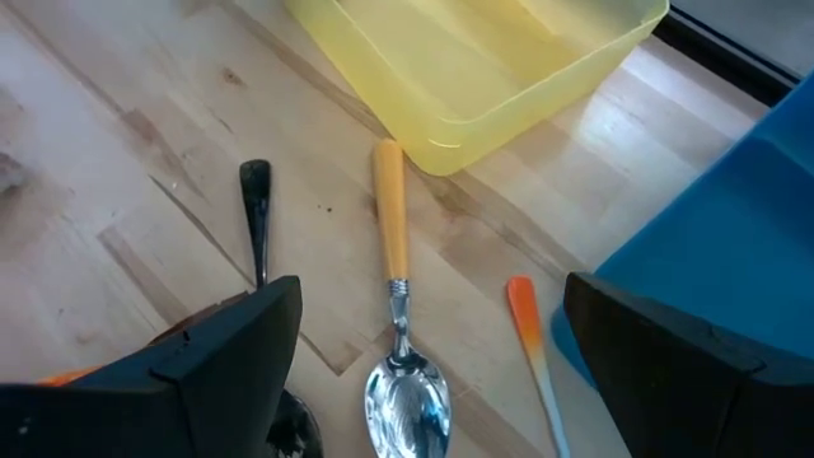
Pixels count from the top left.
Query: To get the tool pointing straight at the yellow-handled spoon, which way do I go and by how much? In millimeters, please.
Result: Left 14 mm, down 66 mm.
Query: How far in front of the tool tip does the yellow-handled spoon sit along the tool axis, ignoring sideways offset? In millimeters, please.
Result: About 97 mm.
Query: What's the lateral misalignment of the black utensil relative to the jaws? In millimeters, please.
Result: Left 99 mm.
